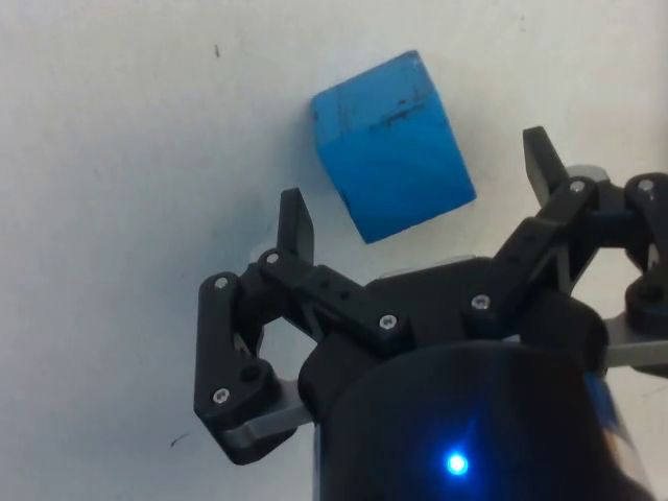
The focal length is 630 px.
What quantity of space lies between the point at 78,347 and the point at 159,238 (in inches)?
3.49

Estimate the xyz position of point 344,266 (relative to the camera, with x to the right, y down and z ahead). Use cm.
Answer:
(0.5, 0.3, 33.0)

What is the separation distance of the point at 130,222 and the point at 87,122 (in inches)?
2.06

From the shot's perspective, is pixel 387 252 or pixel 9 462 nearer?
pixel 387 252

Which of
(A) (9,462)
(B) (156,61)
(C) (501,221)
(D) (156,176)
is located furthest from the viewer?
(A) (9,462)

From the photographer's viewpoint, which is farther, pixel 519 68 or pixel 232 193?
pixel 232 193

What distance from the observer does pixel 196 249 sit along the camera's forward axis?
0.319m

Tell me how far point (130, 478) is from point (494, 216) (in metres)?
0.290

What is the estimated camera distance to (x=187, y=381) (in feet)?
1.223

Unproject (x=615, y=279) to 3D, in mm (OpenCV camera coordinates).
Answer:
(150, 9, 343)

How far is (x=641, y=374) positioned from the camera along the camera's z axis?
387 mm

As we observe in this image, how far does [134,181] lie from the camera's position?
0.968 feet

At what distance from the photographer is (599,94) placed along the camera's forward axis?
0.283 meters

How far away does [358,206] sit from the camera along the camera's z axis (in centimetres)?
24.8

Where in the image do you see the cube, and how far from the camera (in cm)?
(395,145), 23.3 cm

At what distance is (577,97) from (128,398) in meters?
0.292

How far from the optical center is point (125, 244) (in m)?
0.315

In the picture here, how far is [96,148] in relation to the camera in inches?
11.22
